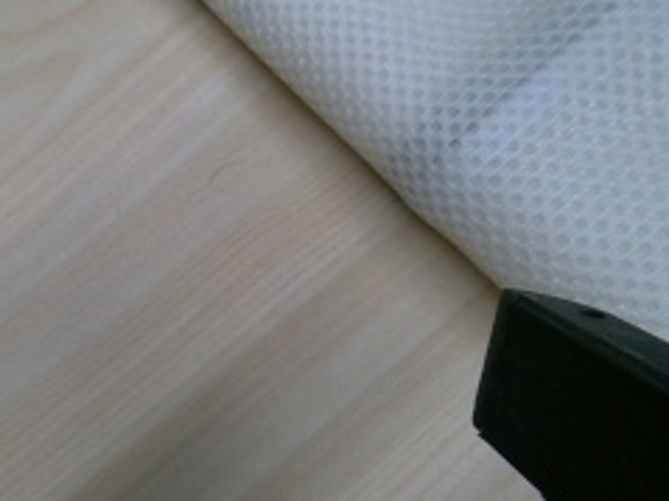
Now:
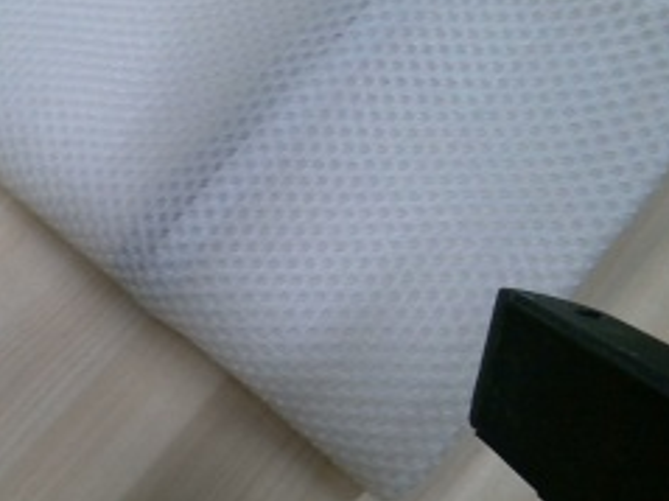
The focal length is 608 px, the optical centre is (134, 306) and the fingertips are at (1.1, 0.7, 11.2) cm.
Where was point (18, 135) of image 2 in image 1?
[297, 27]
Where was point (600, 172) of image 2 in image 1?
out of view
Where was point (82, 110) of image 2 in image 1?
[375, 5]
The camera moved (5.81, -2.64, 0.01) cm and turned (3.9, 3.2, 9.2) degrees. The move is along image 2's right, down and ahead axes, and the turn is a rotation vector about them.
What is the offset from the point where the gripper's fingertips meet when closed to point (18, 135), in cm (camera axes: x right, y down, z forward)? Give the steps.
Same point in image 1: (297, 27)
Lens distortion: small
Without the rotation = (297, 27) rotated by (-3.9, -3.2, -9.2) degrees = (216, 60)
Shift in x = 216 − 18 = 198 px
Pixels from centre = 216 − 134 = 82 px
Depth = (focal length × move right − pixels from centre × move ahead) ÷ shift = (608 × 5.81 − 82 × 0.01) ÷ 198 = (3532.48 − 0.82) ÷ 198 = 3531.66 ÷ 198 = 17.8 cm
Right of the camera = (x − centre x) × depth ÷ focal length = (18 − 134) × 17.8 ÷ 608 = -3.4 cm
Down from the camera = (y − centre y) × depth ÷ focal length = (135 − 306) × 17.8 ÷ 608 = -5.0 cm
From the fingertips = (right, down, depth) − fingertips = (-3.4, -5.0, 17.8) − (1.1, 0.7, 11.2) = (-4.5, -5.7, 6.6) cm
Would the fingertips close on that exact spot? no
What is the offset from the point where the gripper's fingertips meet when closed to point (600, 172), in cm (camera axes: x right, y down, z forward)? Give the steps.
Same point in image 1: out of view, so can't triangulate
Estimated depth ≈ 15.8 cm
Right of the camera ≈ 12.3 cm
Down from the camera ≈ -3.5 cm
From the fingertips = (right, down, depth) − fingertips = (12.3, -3.5, 15.8) − (1.1, 0.7, 11.2) = (11.2, -4.2, 4.6) cm
Would the fingertips close on that exact spot? no
